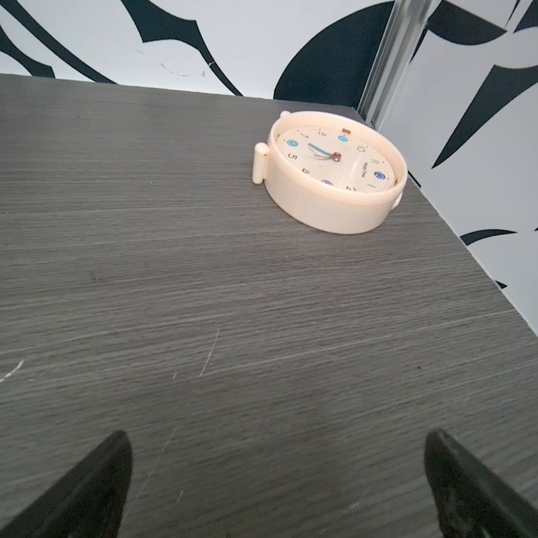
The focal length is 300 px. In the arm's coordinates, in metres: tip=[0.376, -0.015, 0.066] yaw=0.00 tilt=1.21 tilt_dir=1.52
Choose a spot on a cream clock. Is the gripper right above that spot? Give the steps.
Cream clock: at (334, 182)
Where the gripper would land: (265, 476)
Gap right in the picture ≈ 0.046 m
Gap up in the picture ≈ 0.186 m
Picture right, in the arm's axes = (cos(yaw), sin(yaw)) = (cos(0.00), sin(0.00)) = (1.000, 0.000)
Picture up, in the arm's axes = (-sin(yaw), cos(yaw)) = (0.000, 1.000)
Move = gap right × picture right + gap up × picture up = 0.046 × (1.000, 0.000) + 0.186 × (0.000, 1.000) = (0.046, 0.186) m
Target = tip + move = (0.376, -0.015) + (0.046, 0.186) = (0.422, 0.171) m
Length of the move = √(0.046² + 0.186²) = 0.192 m
Lined up (within 0.02 m)? 0.192 ≥ 0.02, so no
